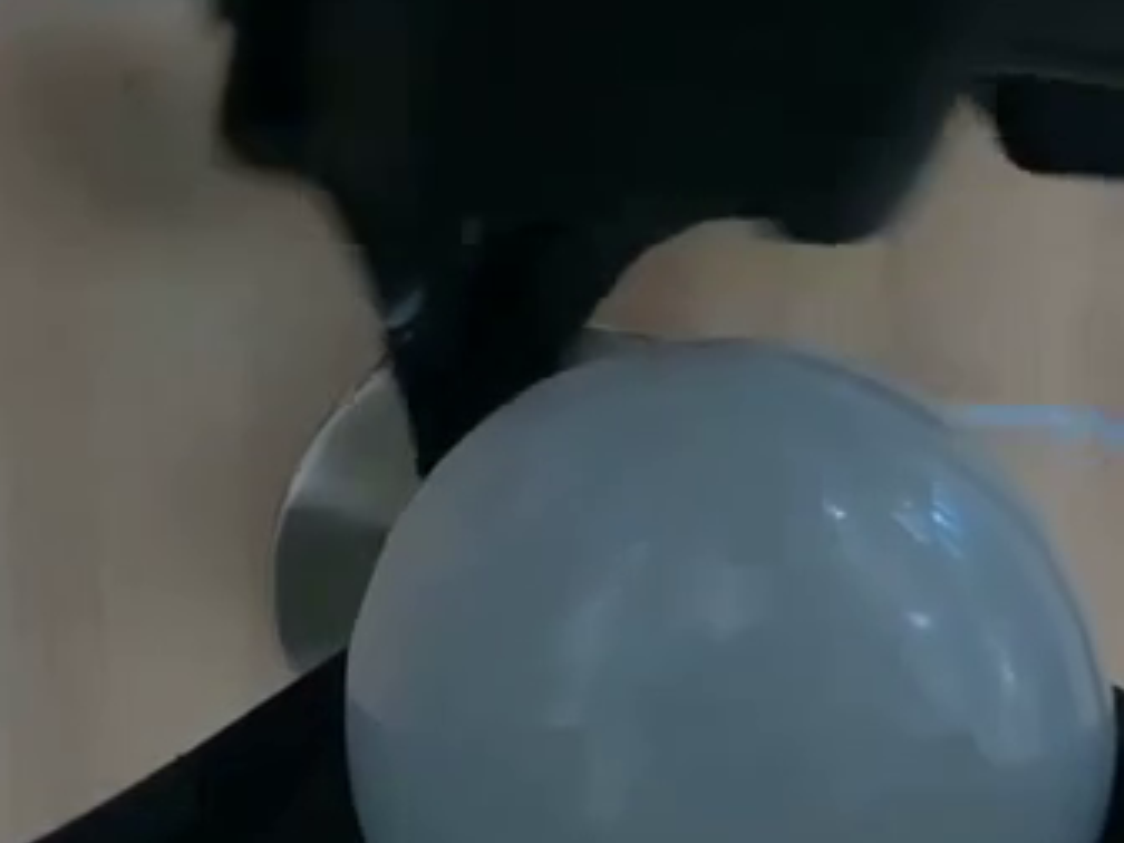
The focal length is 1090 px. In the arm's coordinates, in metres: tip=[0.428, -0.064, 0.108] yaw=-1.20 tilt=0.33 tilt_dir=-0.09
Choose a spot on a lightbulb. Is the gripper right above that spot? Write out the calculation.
Lightbulb: pixel (727, 700)
Spot straight below the gripper: (684, 657)
Error right in the picture ≈ -0.006 m (measured parallel to the ground, though from here the point appears right of the landing spot)
Error up in the picture ≈ 0.006 m (measured parallel to the ground, though from here the point appears below the landing spot)
Picture right, in the arm's axes = (cos(yaw), sin(yaw)) = (cos(-1.20), sin(-1.20)) = (0.362, -0.932)
Picture up, in the arm's axes = (-sin(yaw), cos(yaw)) = (0.932, 0.362)
Move = error right × picture right + error up × picture up = -0.006 × (0.362, -0.932) + 0.006 × (0.932, 0.362) = (0.003, 0.008) m
Target = tip + move = (0.428, -0.064) + (0.003, 0.008) = (0.431, -0.056) m
Distance to move = √(0.003² + 0.008²) = 0.009 m
Lined up (within 0.02 m)? 0.009 < 0.02, so yes
